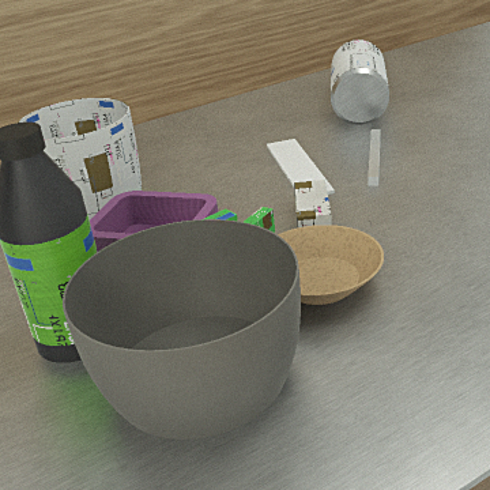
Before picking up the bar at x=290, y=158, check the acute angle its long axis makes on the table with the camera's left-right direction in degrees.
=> 78
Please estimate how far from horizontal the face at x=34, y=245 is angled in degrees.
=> 89
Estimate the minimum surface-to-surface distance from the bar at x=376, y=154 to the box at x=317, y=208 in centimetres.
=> 4.8
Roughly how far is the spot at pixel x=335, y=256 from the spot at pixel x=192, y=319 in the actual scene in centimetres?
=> 12.6
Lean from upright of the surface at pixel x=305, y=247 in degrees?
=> 44
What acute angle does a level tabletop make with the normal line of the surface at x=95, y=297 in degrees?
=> 5
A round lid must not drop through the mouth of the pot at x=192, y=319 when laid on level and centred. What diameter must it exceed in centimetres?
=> 13.8
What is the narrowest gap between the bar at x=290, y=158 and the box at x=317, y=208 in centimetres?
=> 0.7
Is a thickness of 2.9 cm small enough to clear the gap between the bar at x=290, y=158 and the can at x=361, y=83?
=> yes
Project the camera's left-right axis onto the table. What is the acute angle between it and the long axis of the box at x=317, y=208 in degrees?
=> 89
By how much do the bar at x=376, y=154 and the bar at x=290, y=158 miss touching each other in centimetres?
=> 3.4
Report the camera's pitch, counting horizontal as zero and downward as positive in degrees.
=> 30
